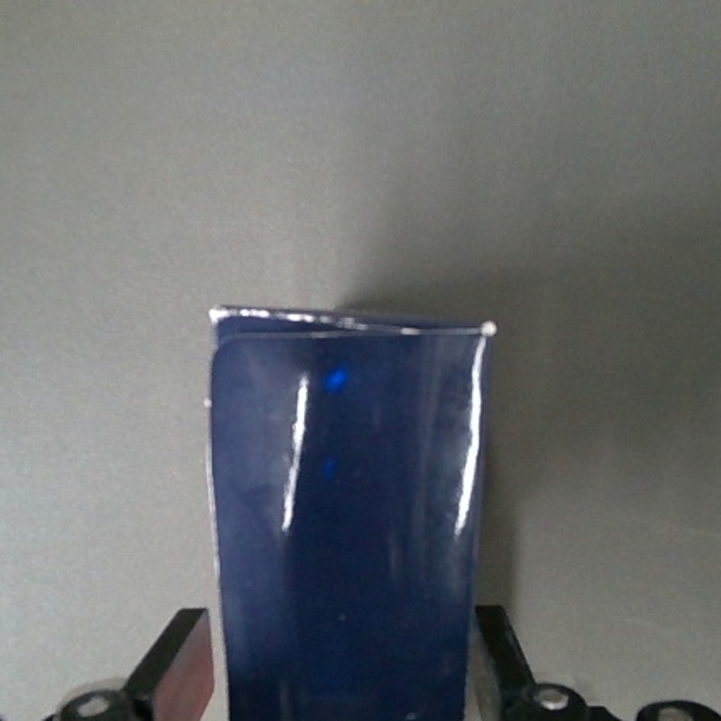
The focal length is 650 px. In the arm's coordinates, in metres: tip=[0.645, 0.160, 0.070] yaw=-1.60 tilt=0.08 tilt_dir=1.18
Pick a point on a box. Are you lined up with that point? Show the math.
Box: pixel (343, 489)
Spot straight below the gripper: (334, 621)
Gap right in the picture ~ 0.011 m
Gap up in the picture ~ 0.048 m
Picture right, in the arm's axes = (cos(yaw), sin(yaw)) = (cos(-1.60), sin(-1.60)) = (-0.029, -1.000)
Picture up, in the arm's axes = (-sin(yaw), cos(yaw)) = (1.000, -0.029)
Move = gap right * picture right + gap up * picture up = 0.011 * (-0.029, -1.000) + 0.048 * (1.000, -0.029) = (0.048, -0.012) m
Target = tip + move = (0.645, 0.160) + (0.048, -0.012) = (0.693, 0.148) m
Distance to move = sqrt(0.048**2 + (-0.012)**2) = 0.049 m
Lined up (within 0.02 m)? 0.049 >= 0.02, so no
